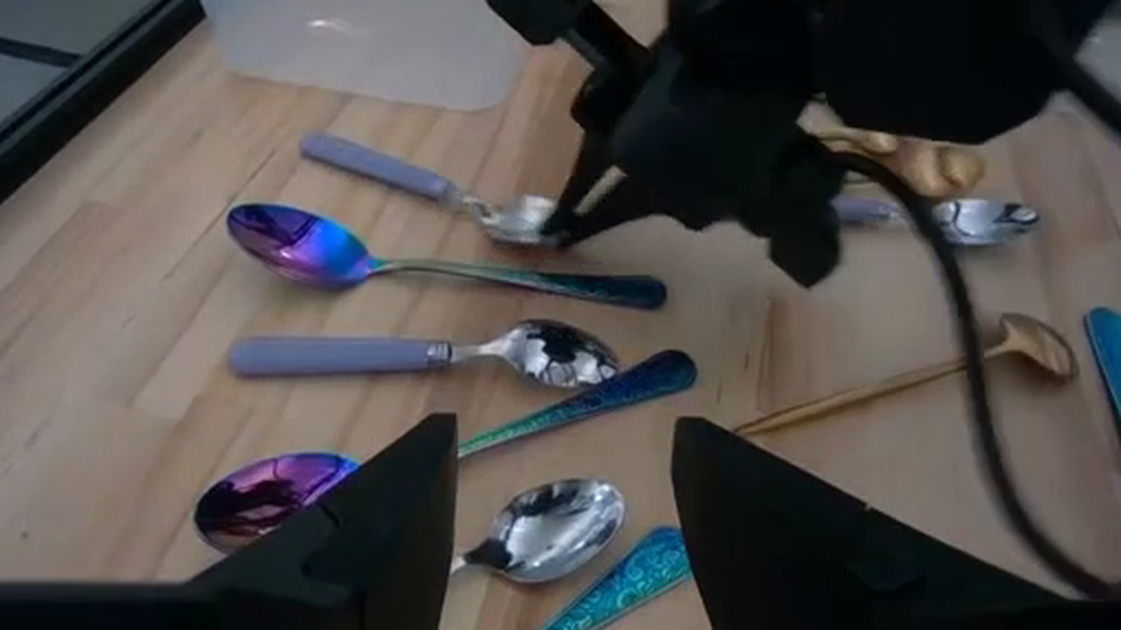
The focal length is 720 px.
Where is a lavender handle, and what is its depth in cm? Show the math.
Position in the image: (260, 355)
Edge pixels: (230, 356), (445, 356)
Size in pixels = 445 - 230 = 215 px
Actual size ≈ 9.2 cm
Distance = focal length * actual size / size in pixels = 720 * 9.2 / 215 = 30.8 cm
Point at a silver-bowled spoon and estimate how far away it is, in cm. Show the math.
Position in the image: (560, 357)
Edge pixels: (237, 342), (615, 355)
Size in pixels = sqrt((615 - 237)^2 + (355 - 342)^2) = 378 px
Actual size ≈ 16.4 cm
Distance = focal length * actual size / size in pixels = 720 * 16.4 / 378 = 31.2 cm
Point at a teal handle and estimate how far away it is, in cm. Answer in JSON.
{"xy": [1108, 327], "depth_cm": 33.7}
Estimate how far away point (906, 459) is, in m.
0.291
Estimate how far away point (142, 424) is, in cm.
28.5
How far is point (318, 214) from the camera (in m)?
0.338
